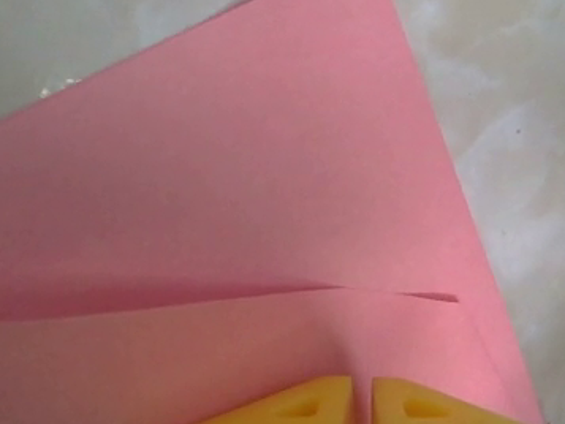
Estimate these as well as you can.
The paper at pixel (225, 222) is positioned to the gripper's left.
In the end effector frame, the vertical misalignment between the approach axis and the paper at pixel (225, 222) is 3.3 centimeters up.
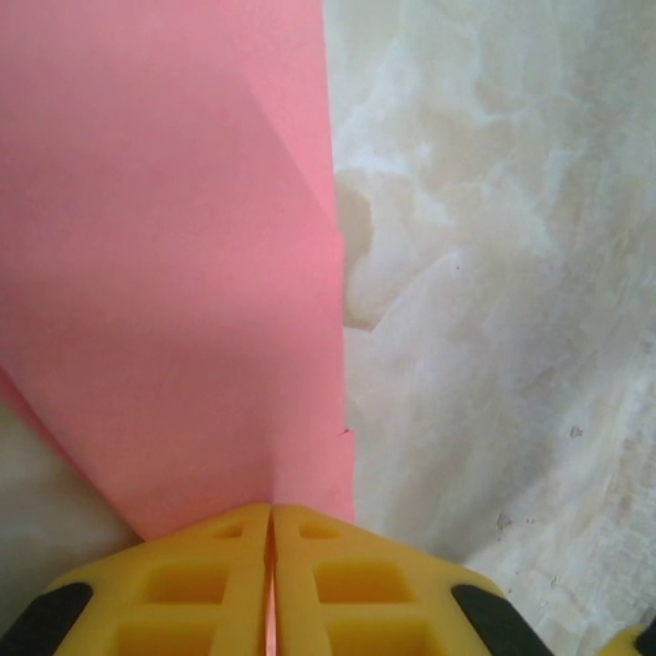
The pink paper at pixel (86, 185) is positioned to the gripper's left.
In the end effector frame, the vertical misalignment between the approach axis and the pink paper at pixel (86, 185) is 6.0 centimeters up.
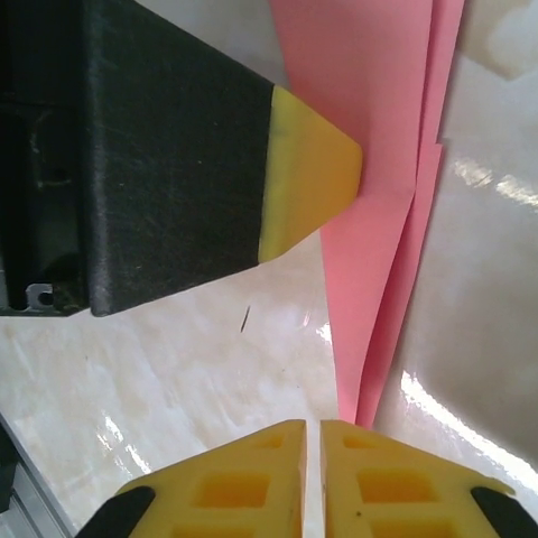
The pink paper at pixel (354, 53) is positioned to the gripper's right.
In the end effector frame, the vertical misalignment between the approach axis and the pink paper at pixel (354, 53) is 7.4 centimeters up.
